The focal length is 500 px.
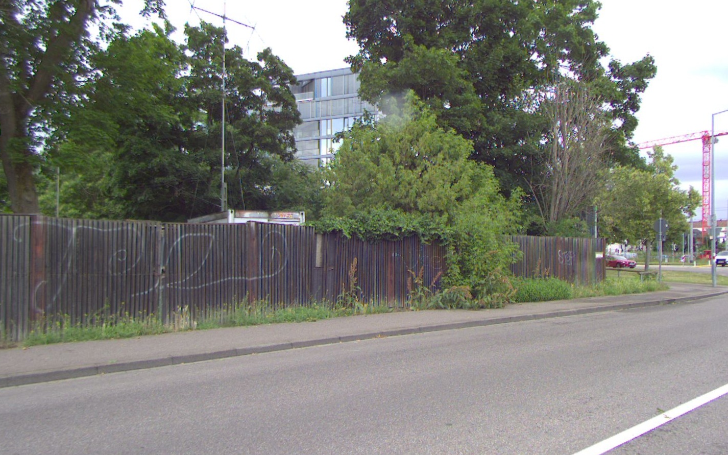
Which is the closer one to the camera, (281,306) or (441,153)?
(281,306)

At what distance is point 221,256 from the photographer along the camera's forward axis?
403 inches

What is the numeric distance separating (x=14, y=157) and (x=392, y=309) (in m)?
11.5

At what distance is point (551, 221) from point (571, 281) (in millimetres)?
2270

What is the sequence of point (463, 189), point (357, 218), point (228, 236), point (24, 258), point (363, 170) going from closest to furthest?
point (24, 258) < point (228, 236) < point (357, 218) < point (363, 170) < point (463, 189)

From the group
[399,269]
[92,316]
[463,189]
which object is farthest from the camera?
[463,189]

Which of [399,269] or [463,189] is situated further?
[463,189]

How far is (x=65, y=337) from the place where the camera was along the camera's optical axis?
26.4 feet

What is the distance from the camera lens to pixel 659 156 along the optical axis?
1420 inches

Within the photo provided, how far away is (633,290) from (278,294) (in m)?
14.0

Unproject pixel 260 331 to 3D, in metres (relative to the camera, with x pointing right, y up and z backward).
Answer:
(-1.87, -1.81, -8.91)

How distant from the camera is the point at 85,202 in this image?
137ft

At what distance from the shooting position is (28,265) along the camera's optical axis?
8.12 m

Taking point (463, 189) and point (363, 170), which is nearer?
point (363, 170)

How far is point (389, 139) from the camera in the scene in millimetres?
16310

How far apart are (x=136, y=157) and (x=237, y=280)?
19648 mm

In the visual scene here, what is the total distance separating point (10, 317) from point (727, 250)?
217ft

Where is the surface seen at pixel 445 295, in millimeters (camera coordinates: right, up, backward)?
(2199, -1778, -13570)

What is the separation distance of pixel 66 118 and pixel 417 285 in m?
11.1

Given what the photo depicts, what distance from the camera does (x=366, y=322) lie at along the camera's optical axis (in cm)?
1003

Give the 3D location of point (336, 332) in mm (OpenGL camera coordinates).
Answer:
(-507, -1829, -8990)

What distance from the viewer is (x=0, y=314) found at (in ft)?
25.5

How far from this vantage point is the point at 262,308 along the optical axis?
1069 cm
